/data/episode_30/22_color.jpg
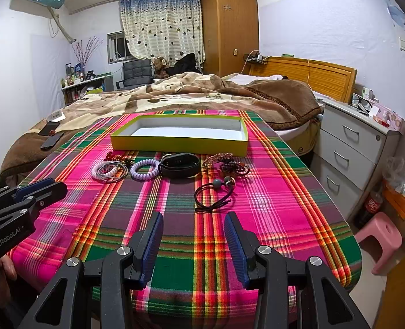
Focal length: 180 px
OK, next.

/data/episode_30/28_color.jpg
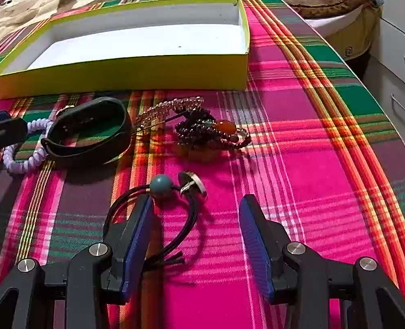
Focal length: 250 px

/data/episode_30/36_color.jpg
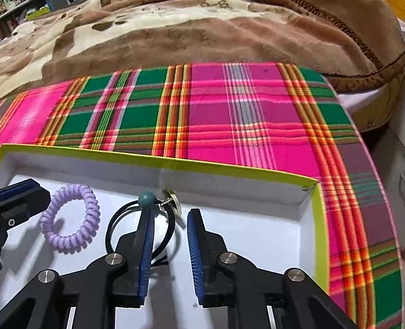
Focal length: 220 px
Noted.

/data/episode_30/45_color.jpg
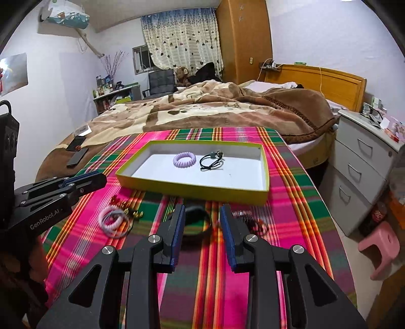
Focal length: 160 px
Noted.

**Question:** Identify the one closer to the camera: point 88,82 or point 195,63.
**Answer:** Point 88,82.

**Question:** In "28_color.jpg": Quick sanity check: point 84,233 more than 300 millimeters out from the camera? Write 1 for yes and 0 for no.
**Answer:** 0

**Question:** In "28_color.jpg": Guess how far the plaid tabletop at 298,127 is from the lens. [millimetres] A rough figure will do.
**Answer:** Roughly 163 millimeters.

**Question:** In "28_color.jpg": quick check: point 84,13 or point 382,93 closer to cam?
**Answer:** Point 84,13 sits closer.

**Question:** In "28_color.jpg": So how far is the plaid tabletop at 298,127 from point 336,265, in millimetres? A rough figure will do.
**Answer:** roughly 109 millimeters

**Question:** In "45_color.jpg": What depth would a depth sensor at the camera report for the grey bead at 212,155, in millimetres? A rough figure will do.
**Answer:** Roughly 349 millimeters.

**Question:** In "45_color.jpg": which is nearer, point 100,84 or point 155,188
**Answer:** Point 155,188, it seems.

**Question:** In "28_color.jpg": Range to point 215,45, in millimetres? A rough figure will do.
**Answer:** Looks like 234 millimeters.

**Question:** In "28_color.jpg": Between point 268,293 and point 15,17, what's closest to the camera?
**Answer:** Pretty sure it's point 268,293.

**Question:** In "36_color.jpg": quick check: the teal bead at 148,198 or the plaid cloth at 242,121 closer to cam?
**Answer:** Should be the teal bead.

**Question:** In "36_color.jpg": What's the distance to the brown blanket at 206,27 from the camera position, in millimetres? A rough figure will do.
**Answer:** Looks like 487 millimeters.

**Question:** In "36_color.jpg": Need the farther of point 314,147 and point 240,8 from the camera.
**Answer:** Probably point 240,8.

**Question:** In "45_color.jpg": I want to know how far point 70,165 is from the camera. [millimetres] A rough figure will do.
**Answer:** About 529 millimeters.

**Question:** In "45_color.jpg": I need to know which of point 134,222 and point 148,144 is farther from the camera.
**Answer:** I'd go with point 148,144.

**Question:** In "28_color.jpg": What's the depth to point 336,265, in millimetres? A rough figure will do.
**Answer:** It's 75 millimeters away.

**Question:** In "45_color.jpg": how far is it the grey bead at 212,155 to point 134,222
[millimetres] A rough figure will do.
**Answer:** My estimate is 218 millimeters.

